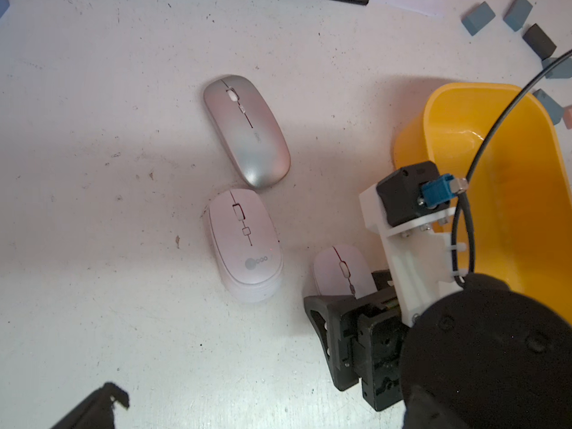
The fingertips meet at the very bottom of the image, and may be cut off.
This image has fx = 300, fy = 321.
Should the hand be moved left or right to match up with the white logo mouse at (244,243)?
Left
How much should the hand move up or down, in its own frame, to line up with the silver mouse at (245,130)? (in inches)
1.6 in up
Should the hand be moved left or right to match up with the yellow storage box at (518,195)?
Right
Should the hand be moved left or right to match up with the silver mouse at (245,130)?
Left
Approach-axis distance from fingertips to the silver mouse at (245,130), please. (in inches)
9.7 in
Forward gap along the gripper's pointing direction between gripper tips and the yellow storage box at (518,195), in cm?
27.4 cm
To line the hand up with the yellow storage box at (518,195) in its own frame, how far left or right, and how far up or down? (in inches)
12.0 in right, then 1.2 in down
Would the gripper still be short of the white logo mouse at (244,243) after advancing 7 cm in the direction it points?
Yes
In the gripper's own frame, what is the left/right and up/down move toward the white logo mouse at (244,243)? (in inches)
0.4 in left, then 1.4 in down
